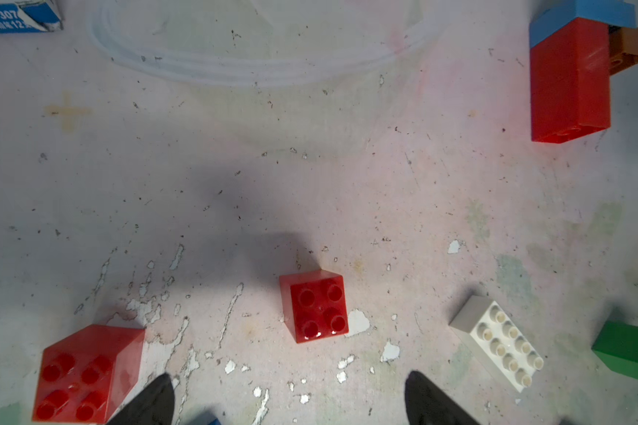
gripper needs to line up with the small red lego brick at pixel (89, 369). which way should it move sideways, left or right?
left

To keep away from the light blue oblong lego brick at pixel (560, 14), should the gripper head left or head right?
left

To be at the light blue oblong lego brick at pixel (560, 14), must the small red lego brick at pixel (89, 369) go farther from the camera or closer to it?
farther

Starting from the light blue oblong lego brick at pixel (560, 14), which way in the image do you go to reach the small red lego brick at pixel (89, 369): up or down?
down

